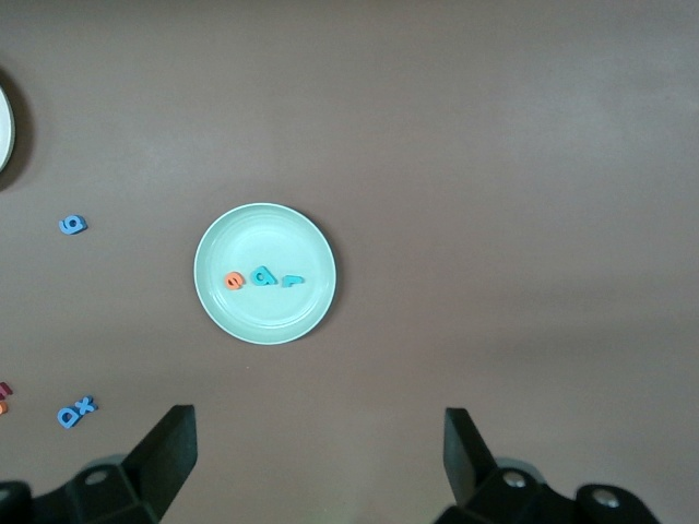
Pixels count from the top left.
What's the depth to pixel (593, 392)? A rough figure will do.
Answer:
Approx. 61 centimeters.
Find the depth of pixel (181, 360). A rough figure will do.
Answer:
Approx. 64 centimeters.
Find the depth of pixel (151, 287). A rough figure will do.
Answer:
Approx. 62 centimeters.
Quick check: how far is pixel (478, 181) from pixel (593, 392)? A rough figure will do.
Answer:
Approx. 35 centimeters.
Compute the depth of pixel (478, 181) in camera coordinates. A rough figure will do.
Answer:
Approx. 57 centimeters.
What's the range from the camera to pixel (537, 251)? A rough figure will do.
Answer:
Approx. 58 centimeters.
